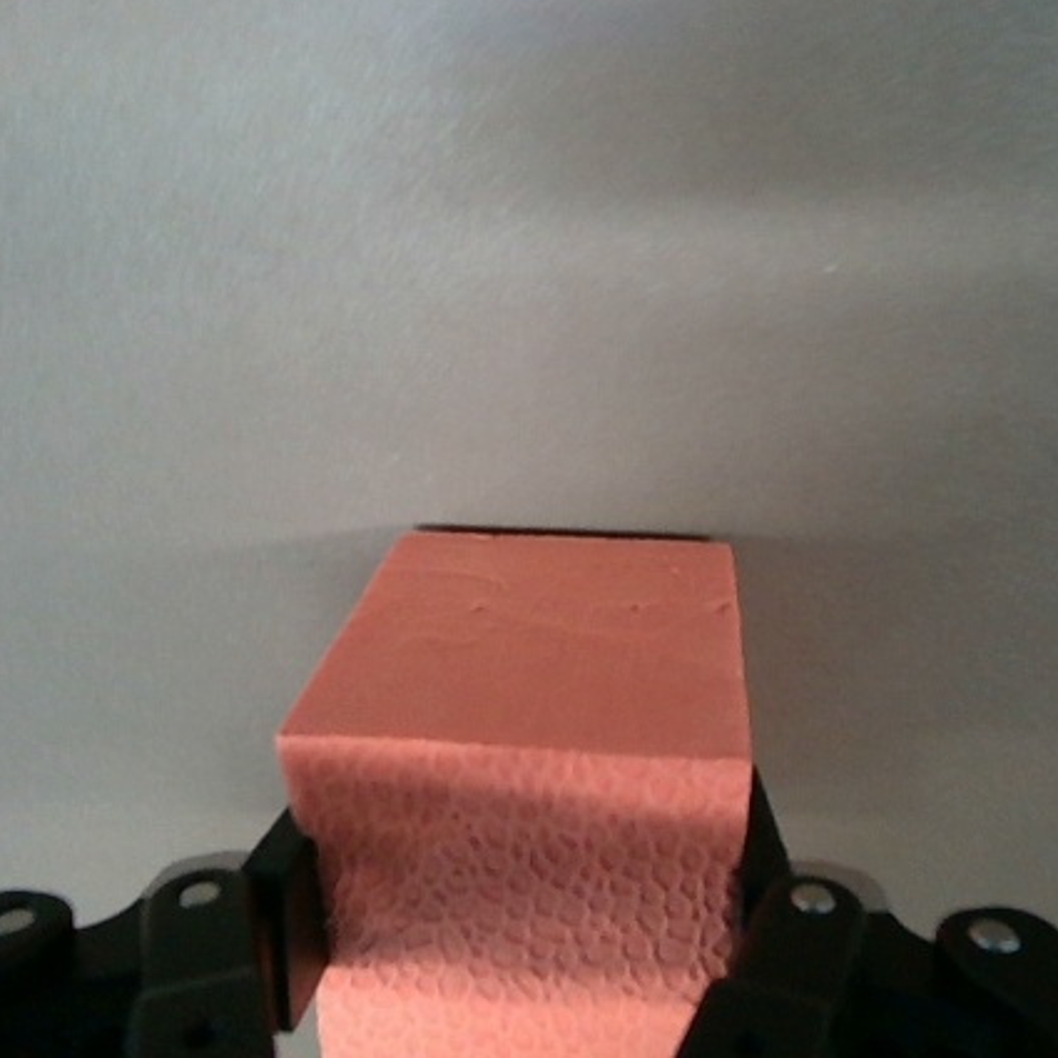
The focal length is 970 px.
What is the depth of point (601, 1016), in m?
0.14
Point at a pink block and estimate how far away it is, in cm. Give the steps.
Position in the image: (516, 745)
Endpoints: (290, 795), (748, 795)
Size in pixels = 748 - 290 = 458 px
Actual size: about 6.1 cm
Distance = focal length * actual size / size in pixels = 970 * 6.1 / 458 = 12.9 cm
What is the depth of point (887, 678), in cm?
18.5
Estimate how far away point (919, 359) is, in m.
0.16
